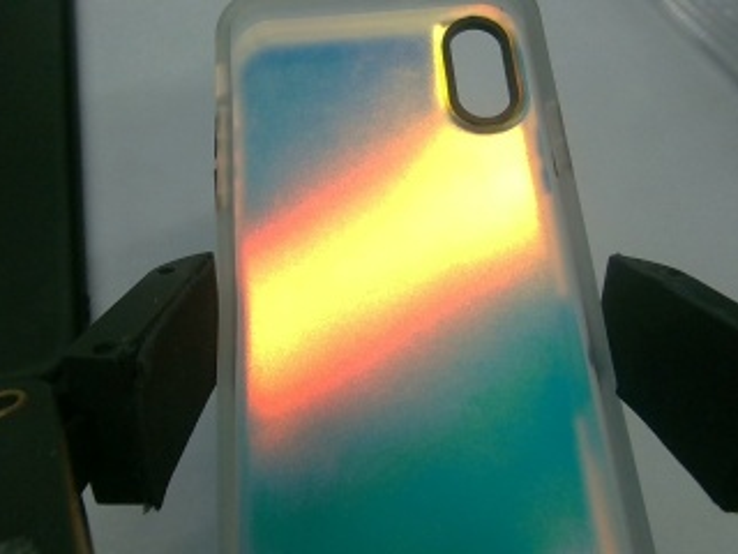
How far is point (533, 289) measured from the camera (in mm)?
86

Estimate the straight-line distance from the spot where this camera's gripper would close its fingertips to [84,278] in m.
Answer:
0.097

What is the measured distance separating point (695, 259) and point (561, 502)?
6.61 inches

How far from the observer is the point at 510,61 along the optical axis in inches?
3.92

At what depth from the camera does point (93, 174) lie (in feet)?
0.526

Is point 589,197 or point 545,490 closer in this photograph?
point 545,490

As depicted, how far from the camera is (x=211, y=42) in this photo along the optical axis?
0.191 m

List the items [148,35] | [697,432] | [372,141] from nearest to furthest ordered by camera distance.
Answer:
[697,432], [372,141], [148,35]

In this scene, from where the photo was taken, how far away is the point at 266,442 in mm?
80

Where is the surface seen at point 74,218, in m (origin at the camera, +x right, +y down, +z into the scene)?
(-0.089, -0.018, 0.147)

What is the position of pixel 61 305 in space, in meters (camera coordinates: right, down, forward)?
(-0.085, 0.008, 0.135)

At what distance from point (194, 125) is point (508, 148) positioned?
4.88 inches

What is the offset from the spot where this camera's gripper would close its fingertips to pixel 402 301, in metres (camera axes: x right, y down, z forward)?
(-0.002, -0.002, -0.027)

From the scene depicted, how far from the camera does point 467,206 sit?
3.57 inches

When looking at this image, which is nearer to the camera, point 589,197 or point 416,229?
point 416,229

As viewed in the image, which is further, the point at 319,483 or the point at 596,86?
the point at 596,86

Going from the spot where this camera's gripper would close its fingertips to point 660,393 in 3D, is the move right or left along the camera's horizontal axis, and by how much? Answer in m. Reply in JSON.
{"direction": "right", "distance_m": 0.039}

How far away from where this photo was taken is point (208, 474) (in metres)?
0.136

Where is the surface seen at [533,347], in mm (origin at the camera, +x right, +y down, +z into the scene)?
(27, 12, 84)

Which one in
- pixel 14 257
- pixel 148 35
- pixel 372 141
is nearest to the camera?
pixel 372 141

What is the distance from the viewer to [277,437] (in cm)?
8.0

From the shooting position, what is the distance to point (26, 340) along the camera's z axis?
130 millimetres

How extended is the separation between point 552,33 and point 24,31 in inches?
8.58

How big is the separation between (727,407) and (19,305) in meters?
0.157

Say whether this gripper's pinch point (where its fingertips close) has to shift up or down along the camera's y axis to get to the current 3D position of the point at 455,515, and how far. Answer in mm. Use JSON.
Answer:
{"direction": "down", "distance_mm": 30}
